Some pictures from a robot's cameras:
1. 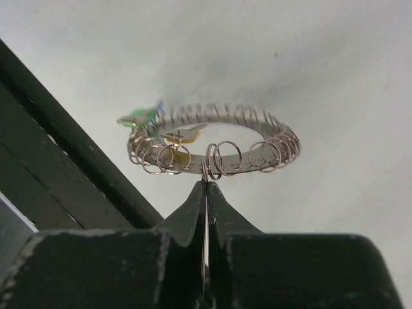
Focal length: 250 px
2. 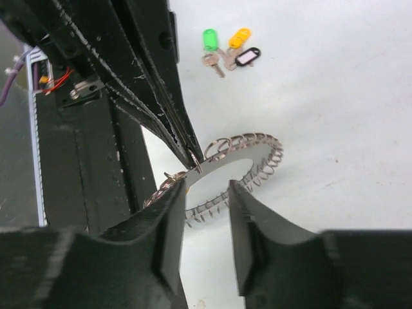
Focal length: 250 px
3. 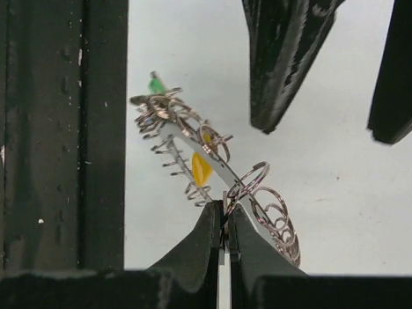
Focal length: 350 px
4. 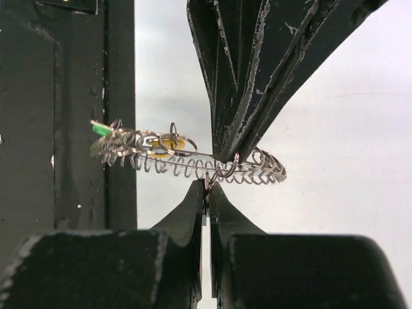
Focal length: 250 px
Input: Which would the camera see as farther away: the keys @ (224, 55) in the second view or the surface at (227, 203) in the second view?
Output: the keys @ (224, 55) in the second view
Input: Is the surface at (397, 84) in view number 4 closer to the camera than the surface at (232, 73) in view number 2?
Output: no
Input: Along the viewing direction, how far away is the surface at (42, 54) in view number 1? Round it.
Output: 0.32m
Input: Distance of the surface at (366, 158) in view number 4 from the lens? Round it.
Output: 0.50m
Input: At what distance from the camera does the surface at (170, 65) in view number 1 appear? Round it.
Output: 0.31m
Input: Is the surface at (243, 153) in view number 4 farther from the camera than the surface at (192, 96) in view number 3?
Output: no
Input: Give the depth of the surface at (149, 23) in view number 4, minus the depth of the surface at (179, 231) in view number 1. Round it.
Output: 0.29m
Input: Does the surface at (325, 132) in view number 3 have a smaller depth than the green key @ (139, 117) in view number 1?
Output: no
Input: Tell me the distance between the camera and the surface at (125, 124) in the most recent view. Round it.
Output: 0.36m
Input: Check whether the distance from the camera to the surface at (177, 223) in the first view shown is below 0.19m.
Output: yes
